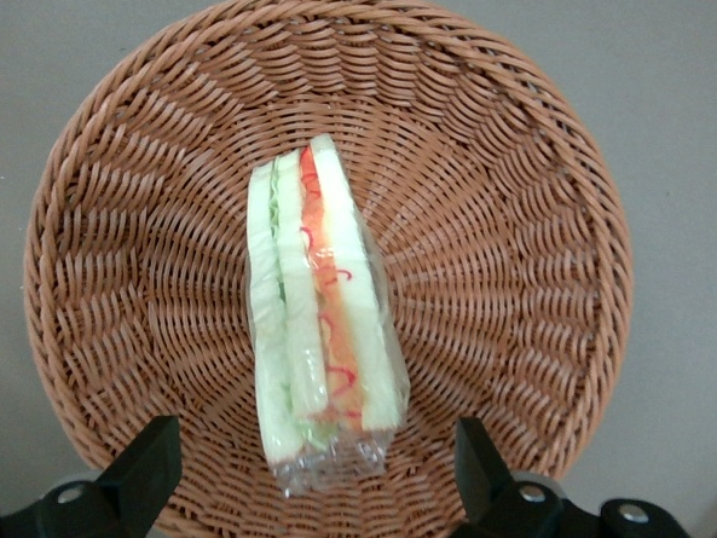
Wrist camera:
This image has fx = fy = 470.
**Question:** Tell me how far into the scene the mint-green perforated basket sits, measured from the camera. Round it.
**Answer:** can't see any mint-green perforated basket

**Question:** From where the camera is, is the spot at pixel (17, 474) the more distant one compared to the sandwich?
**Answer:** yes

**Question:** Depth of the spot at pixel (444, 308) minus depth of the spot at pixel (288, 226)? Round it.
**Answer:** about 7 cm

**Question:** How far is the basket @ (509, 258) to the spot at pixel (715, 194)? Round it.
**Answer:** about 13 cm

